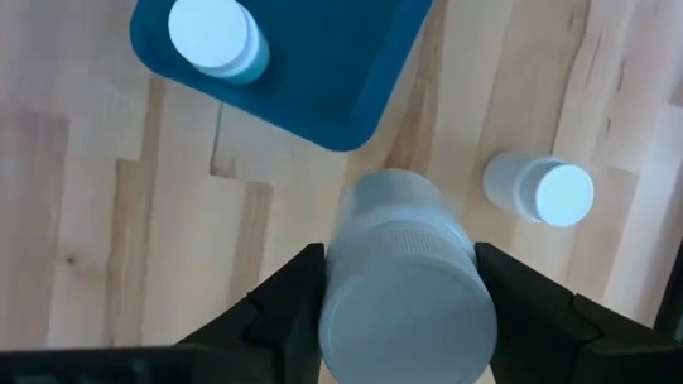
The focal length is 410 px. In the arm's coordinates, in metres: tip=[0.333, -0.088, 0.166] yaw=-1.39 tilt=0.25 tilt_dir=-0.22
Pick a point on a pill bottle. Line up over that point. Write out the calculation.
Pill bottle: at (402, 306)
Where the gripper would land: (407, 266)
Error right in the picture ≈ -0.008 m
Error up in the picture ≈ 0.002 m
Picture right, in the arm's axes = (cos(yaw), sin(yaw)) = (cos(-1.39), sin(-1.39)) = (0.180, -0.984)
Picture up, in the arm's axes = (-sin(yaw), cos(yaw)) = (0.984, 0.180)
Move = error right · picture right + error up · picture up = -0.008 · (0.180, -0.984) + 0.002 · (0.984, 0.180) = (0.001, 0.008) m
Target = tip + move = (0.333, -0.088) + (0.001, 0.008) = (0.334, -0.080) m
Distance to move = √(0.001² + 0.008²) = 0.008 m
Lined up already (within 0.02 m)? 0.008 < 0.02, so yes
